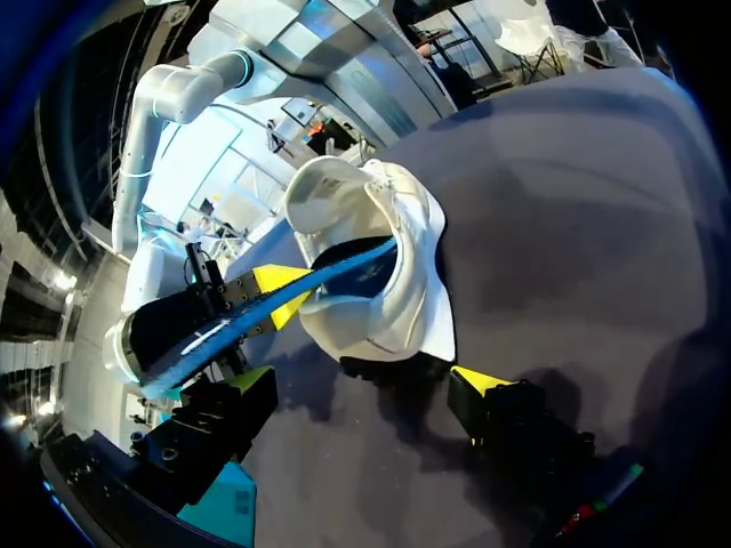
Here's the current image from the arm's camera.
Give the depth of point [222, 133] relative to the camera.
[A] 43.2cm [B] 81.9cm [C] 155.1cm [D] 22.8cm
C
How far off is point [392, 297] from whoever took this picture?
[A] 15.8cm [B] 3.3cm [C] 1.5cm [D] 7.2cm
A
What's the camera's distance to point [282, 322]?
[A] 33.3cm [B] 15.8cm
B
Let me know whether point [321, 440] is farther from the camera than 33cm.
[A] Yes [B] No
B
